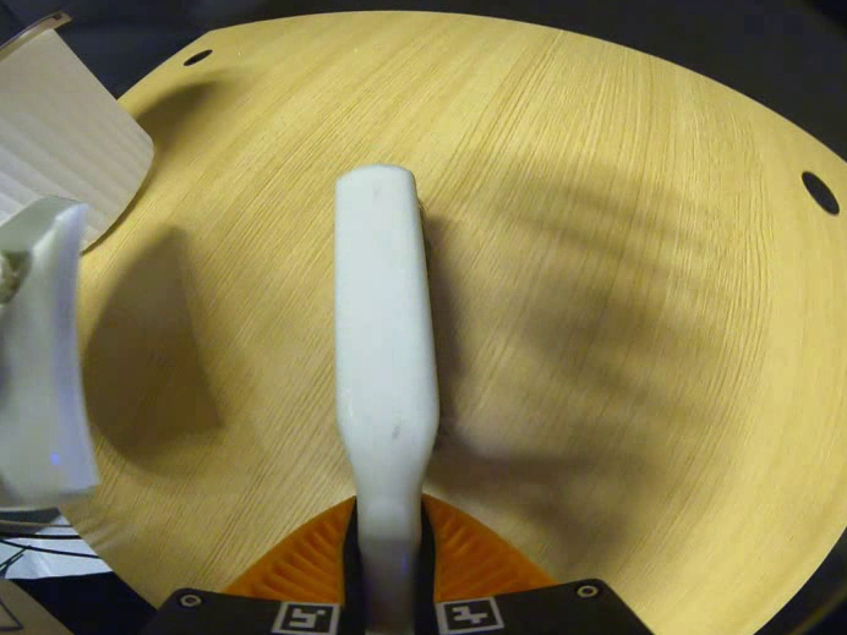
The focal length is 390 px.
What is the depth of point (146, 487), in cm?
19.8
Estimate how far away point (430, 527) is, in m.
0.10
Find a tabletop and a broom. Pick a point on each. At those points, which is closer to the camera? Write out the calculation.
Tabletop: pixel (629, 306), depth ≈ 16.6 cm
Broom: pixel (384, 318), depth ≈ 11.5 cm
Compare the depths: 11.5 < 16.6
Answer: broom
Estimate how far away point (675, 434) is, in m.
0.14
